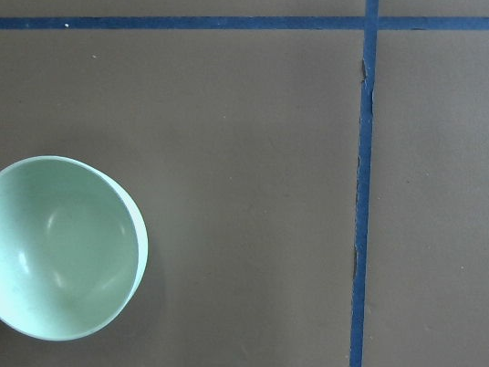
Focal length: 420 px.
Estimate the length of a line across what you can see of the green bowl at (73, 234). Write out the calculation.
True span ≈ 13.2 cm
Opposite edges: (73, 160), (73, 338)
Span in pixels = 338 − 160 = 178 px
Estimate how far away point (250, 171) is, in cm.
35.1
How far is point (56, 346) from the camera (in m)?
0.373
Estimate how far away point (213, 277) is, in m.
0.359
